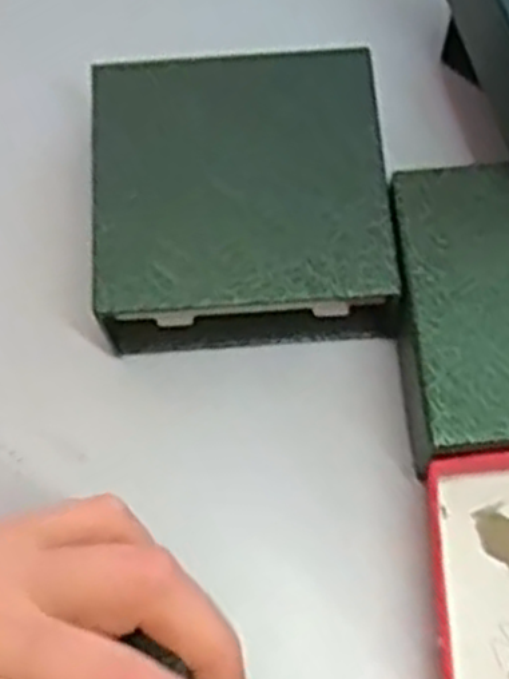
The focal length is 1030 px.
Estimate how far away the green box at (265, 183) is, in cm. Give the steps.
Edge pixels: (91, 200), (391, 200)
Actual size ≈ 9.8 cm
Size in pixels = 391 - 91 = 300 px
Depth = focal length * actual size / size in pixels = 1030 * 9.8 / 300 = 33.6 cm
